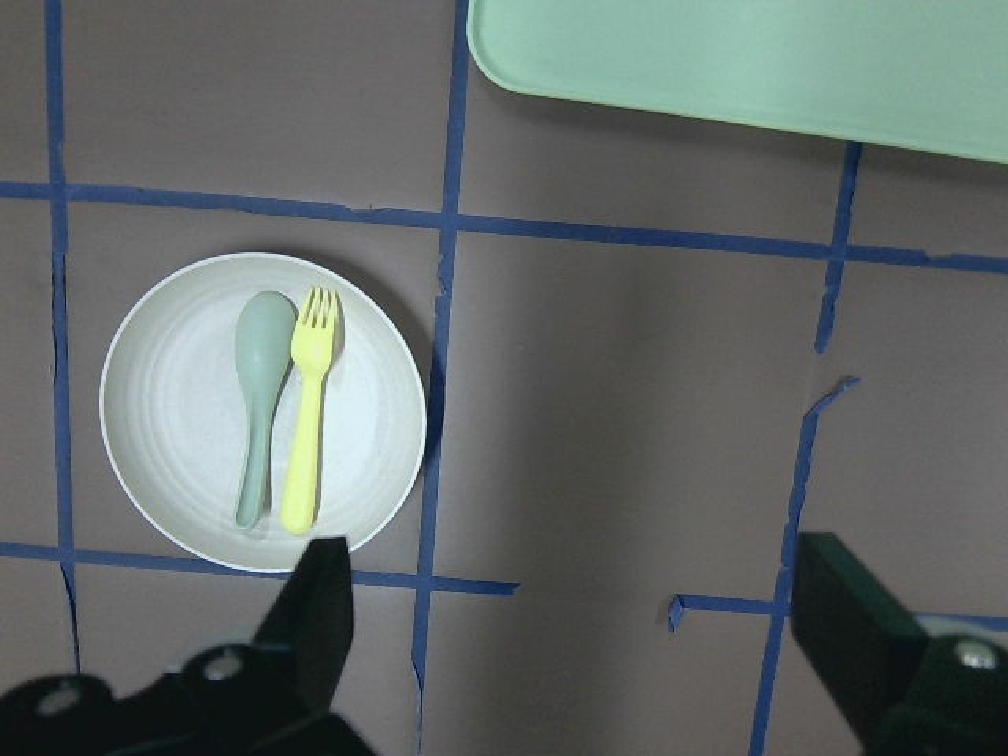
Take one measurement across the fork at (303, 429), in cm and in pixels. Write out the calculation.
Actual size ≈ 15.6 cm
Edges: (291, 532), (320, 288)
Apparent size = √((320 − 291)² + (532 − 288)²) = 246 px
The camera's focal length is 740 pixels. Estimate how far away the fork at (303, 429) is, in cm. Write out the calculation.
Distance from the camera = focal length × actual size / apparent size = 740 × 15.6 / 246 = 46.9 cm
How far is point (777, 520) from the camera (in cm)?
48.6
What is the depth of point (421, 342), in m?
0.47
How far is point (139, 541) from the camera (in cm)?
49.1
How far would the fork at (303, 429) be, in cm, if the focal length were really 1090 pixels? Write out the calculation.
Distance from the camera = focal length × actual size / apparent size = 1090 × 15.6 / 246 = 69.1 cm
